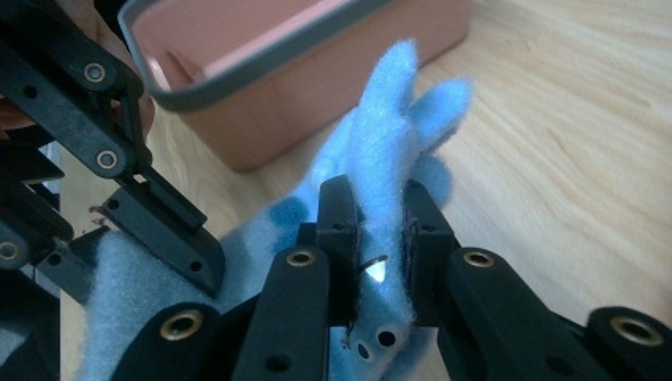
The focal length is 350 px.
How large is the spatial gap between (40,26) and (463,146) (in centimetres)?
22.3

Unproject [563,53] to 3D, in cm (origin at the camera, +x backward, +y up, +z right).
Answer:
(-26.5, 10.6, 17.7)

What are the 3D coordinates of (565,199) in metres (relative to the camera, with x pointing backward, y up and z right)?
(-0.201, -0.005, 0.134)

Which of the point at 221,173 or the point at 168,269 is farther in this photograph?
the point at 221,173

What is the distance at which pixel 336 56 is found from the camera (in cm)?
23.6

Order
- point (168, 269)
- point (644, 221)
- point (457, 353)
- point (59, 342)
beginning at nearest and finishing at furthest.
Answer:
point (457, 353) → point (168, 269) → point (644, 221) → point (59, 342)

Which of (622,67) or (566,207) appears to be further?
(622,67)

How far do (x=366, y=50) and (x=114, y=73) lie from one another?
190 mm

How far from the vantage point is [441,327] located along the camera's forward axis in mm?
74

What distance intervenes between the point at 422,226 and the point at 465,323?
0.071 feet

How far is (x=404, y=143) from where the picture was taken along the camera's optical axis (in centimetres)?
8.9

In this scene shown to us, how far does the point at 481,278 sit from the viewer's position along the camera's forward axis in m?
0.063

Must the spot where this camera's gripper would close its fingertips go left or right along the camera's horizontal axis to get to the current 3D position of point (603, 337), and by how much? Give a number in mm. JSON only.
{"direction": "right", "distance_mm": 31}

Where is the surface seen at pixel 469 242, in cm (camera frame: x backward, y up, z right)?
(-20.0, -3.0, 7.8)

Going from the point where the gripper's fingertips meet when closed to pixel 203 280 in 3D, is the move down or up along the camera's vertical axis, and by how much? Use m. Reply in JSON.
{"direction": "down", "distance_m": 0.018}

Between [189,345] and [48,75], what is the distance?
3.17 inches

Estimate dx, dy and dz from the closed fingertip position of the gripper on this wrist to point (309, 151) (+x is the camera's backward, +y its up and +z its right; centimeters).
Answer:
(-15.8, 3.7, -2.9)

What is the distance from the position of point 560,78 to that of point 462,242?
0.154 metres

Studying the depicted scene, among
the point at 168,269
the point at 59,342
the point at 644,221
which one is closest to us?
the point at 168,269

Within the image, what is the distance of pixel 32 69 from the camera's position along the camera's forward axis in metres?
0.084

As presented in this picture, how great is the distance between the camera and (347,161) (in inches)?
3.83

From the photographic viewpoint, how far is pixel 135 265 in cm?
9.4

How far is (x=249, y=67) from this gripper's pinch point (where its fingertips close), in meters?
0.135

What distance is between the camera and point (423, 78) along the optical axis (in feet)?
0.938

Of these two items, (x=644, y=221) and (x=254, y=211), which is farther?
(x=254, y=211)

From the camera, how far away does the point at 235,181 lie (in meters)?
0.271

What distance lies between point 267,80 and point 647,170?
23.3cm
